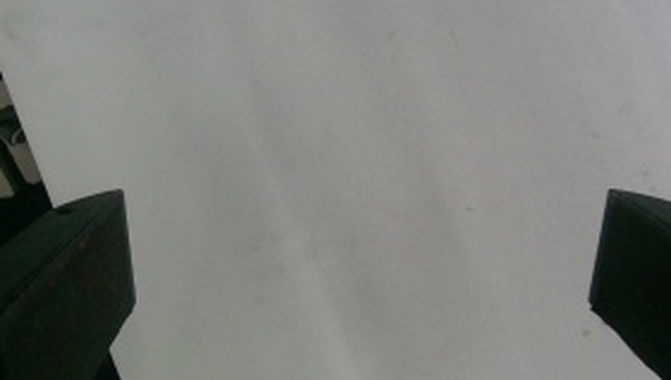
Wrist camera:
> Which is nearer to us in this shot, point <199, 101> or point <22, 299>?
point <22, 299>
> How far does point <545, 285> sit from point <89, 163>?
around 17.0 cm
> Tell me how far into the scene point <593, 240> sits, measured from the camera.
around 18.2 cm
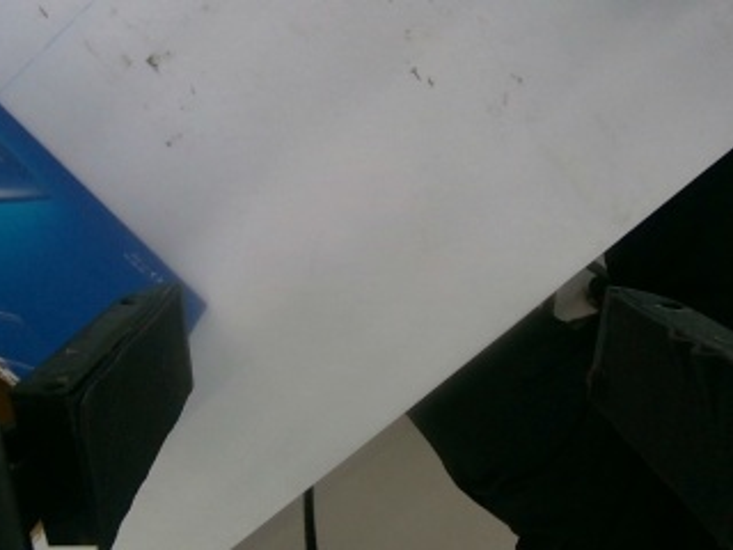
> Which is nearer to us in this shot, point <353, 372> or point <674, 234>?
point <353, 372>
> How far does point <124, 321> sit from point <603, 134>?
around 31.0 cm
> Tell me how far into the scene point <660, 349> sits, measured from the camera.
around 8.0 cm
